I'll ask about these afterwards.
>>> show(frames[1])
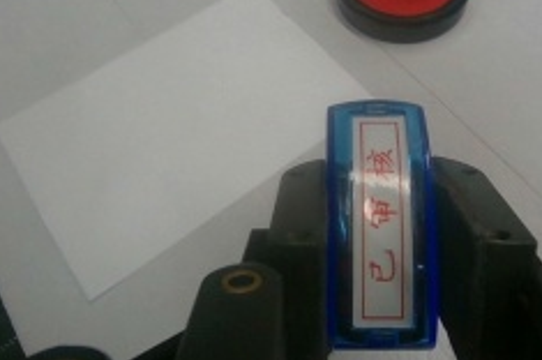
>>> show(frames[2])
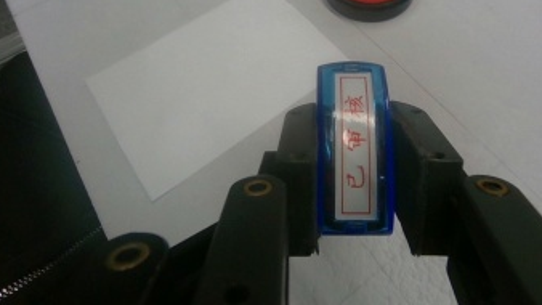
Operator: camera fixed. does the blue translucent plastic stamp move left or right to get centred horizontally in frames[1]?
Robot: left
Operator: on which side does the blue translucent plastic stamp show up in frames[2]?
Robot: right
